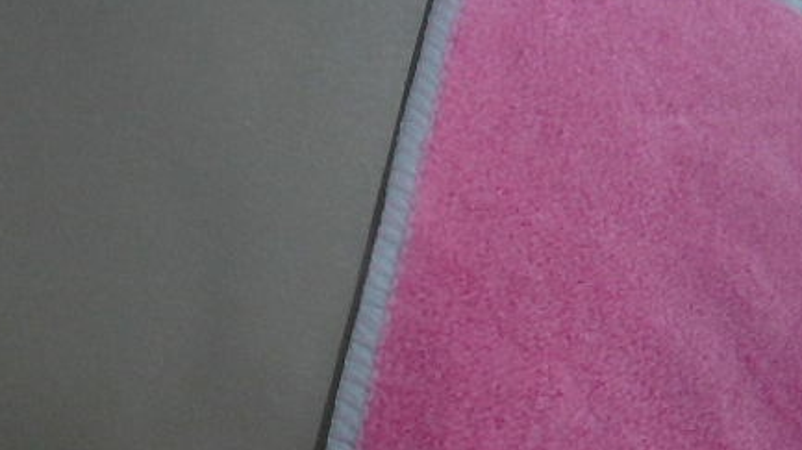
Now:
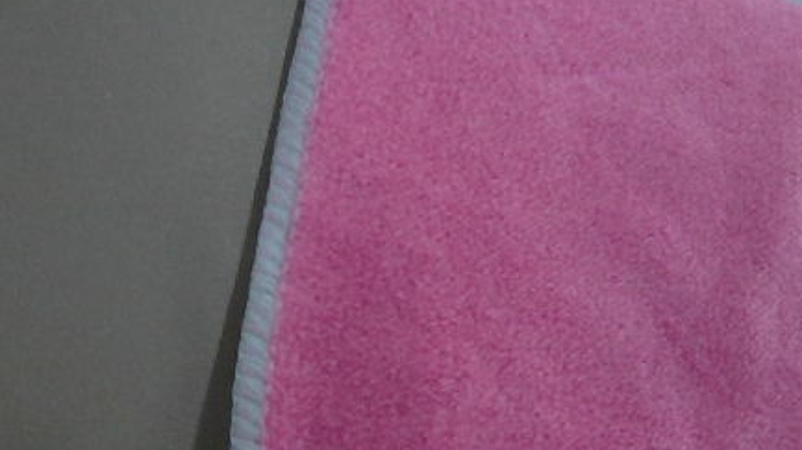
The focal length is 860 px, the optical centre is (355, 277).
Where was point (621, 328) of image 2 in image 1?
[705, 359]
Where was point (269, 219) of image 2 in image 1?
[383, 238]
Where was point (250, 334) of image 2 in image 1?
[358, 344]
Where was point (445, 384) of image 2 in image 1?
[540, 401]
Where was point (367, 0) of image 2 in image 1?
[481, 36]
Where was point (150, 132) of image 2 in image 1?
[282, 149]
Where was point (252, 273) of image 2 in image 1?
[367, 285]
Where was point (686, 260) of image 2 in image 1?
[769, 297]
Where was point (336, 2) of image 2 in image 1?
[453, 37]
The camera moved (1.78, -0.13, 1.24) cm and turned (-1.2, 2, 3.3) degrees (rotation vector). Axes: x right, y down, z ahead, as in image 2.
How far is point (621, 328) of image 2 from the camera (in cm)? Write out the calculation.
Same point in image 1: (705, 359)
Lens distortion: small
With the camera's turn undone = (705, 359) rotated by (1.2, -2, -3.3) degrees = (674, 321)
Parallax in x = 674 - 621 = 53 px
Pixels from centre = 674 - 355 = 319 px
Depth = (focal length * move right - pixels from centre * move ahead) / parallax = (860 * 1.78 - 319 * 1.24) / 53 = (1530.8 - 395.56) / 53 = 1135.24 / 53 = 21.4 cm
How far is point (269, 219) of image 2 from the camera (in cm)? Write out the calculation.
Same point in image 1: (383, 238)
Lens distortion: small
With the camera's turn undone = (383, 238) rotated by (1.2, -2, -3.3) degrees = (350, 219)
Parallax in x = 350 - 269 = 81 px
Pixels from centre = 350 - 355 = -5 px
Depth = (focal length * move right - pixels from centre * move ahead) / parallax = (860 * 1.78 - (-5) * 1.24) / 81 = (1530.8 - (-6.2)) / 81 = 1537 / 81 = 19.0 cm
